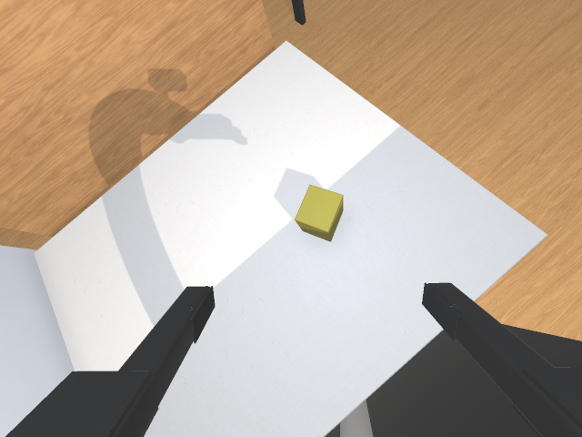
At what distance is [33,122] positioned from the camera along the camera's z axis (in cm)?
49.3

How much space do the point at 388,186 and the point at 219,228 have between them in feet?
1.135

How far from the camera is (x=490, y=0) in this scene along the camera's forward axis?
1543 millimetres

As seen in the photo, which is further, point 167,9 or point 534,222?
point 534,222

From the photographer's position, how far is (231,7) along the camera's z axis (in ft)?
1.873

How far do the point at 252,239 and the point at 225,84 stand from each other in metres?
0.491

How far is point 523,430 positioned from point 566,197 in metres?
1.228

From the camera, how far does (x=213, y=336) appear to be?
1.478 ft

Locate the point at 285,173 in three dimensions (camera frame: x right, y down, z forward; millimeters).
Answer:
(-12, -94, 513)

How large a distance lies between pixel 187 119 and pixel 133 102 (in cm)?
14.6

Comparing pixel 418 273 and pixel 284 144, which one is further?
pixel 284 144

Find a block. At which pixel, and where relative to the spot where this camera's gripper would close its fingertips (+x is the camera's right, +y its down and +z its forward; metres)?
(320,212), offset (0.034, -0.045, 0.269)

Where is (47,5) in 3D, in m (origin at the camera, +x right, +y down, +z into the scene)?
(-0.398, -0.347, 0.399)

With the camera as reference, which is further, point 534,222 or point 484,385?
point 534,222

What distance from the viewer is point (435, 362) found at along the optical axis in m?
0.890

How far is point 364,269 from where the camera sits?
0.428 meters

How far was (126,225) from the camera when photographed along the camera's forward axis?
561 millimetres

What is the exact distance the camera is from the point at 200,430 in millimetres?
412
